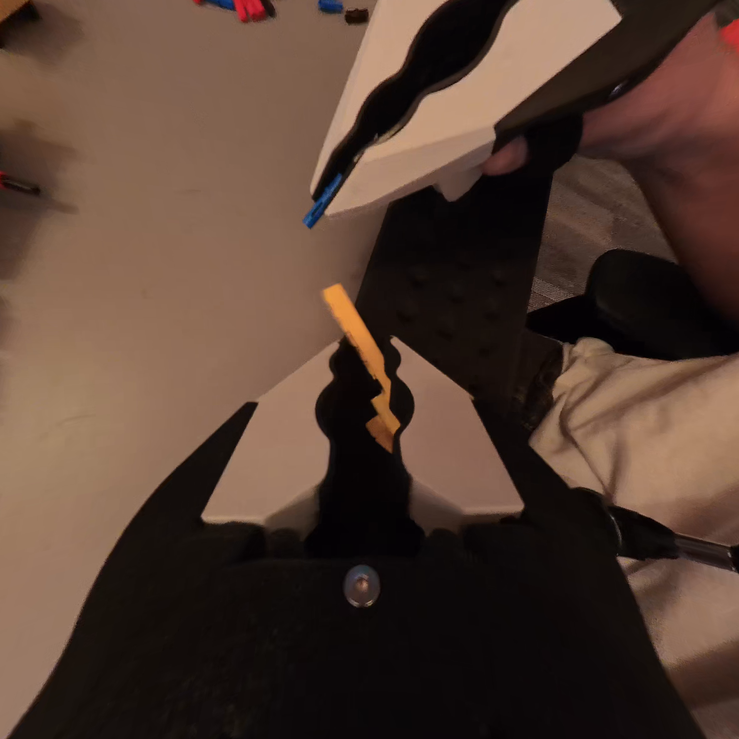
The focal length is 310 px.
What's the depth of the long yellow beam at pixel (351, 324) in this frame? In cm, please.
13.9 cm.
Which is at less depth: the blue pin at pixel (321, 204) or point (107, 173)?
The blue pin at pixel (321, 204).
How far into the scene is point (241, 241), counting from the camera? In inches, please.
6.6 in.
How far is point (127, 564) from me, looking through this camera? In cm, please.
5.6 cm.
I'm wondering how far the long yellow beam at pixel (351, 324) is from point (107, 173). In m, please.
0.146 m.
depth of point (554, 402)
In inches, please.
9.9 in.
